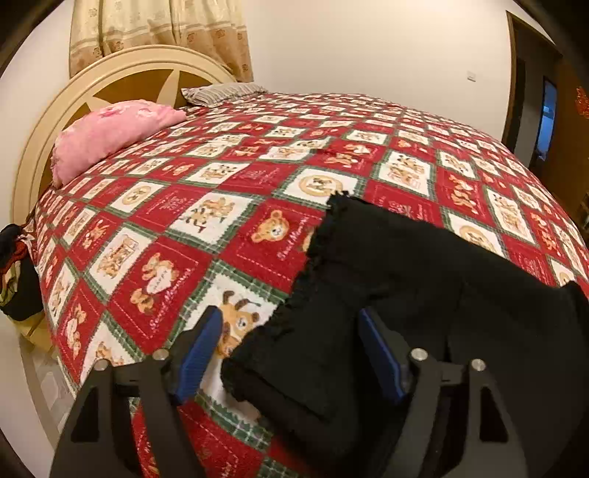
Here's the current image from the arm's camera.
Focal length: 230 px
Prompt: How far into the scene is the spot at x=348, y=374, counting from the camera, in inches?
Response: 4.1 in from the camera.

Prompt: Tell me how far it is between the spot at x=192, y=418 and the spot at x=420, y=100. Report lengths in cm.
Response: ~235.0 cm

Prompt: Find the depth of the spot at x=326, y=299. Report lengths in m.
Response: Looks like 0.113 m.

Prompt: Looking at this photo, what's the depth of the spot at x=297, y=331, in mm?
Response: 108 mm or so.

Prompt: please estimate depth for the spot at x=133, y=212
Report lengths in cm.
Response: About 25.5 cm from the camera.

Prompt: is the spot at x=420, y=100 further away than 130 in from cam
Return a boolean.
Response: false

